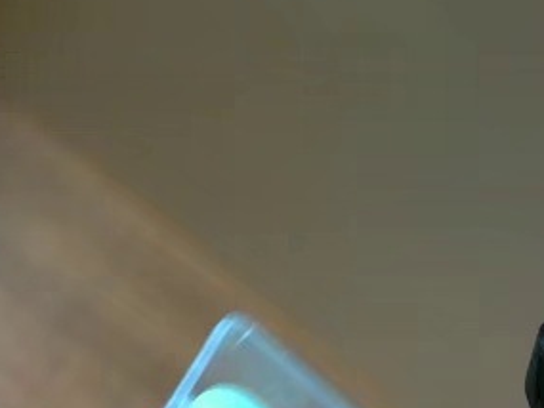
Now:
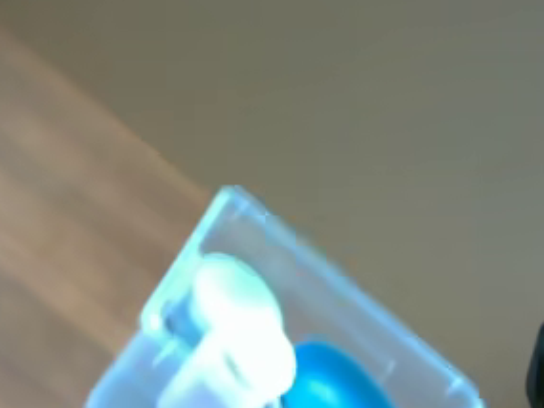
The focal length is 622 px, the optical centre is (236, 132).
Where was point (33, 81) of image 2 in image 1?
[50, 173]
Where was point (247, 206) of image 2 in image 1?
[250, 334]
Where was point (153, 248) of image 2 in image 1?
[160, 363]
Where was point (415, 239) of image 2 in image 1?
[452, 343]
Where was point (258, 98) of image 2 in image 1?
[278, 192]
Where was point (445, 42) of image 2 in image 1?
[480, 143]
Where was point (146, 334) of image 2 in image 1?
out of view
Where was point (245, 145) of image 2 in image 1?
[266, 239]
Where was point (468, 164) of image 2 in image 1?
[510, 271]
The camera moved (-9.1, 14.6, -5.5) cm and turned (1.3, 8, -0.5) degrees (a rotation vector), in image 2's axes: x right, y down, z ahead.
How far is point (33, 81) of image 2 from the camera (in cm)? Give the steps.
In image 1: (50, 173)
Lens distortion: small
With the camera's turn undone = (50, 173) rotated by (-1.3, -8, 0.5) degrees = (-50, 188)
Disparity in y = 188 − 81 = 107 px
Pixels from centre = 188 − 132 = 56 px
Depth = (focal length × move down − pixels from centre × move ahead) ÷ disparity = (622 × 14.6 − 56 × (-5.5)) ÷ 107 = (9081.2 − (-308)) ÷ 107 = 9389.2 ÷ 107 = 87.7 cm
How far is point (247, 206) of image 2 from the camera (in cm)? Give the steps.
In image 1: (250, 334)
Lens distortion: small
With the camera's turn undone = (250, 334) rotated by (-1.3, -8, 0.5) degrees = (161, 351)
Disparity in y = 351 − 206 = 145 px
Pixels from centre = 351 − 132 = 219 px
Depth = (focal length × move down − pixels from centre × move ahead) ÷ disparity = (622 × 14.6 − 219 × (-5.5)) ÷ 145 = (9081.2 − (-1204.5)) ÷ 145 = 10285.7 ÷ 145 = 70.9 cm
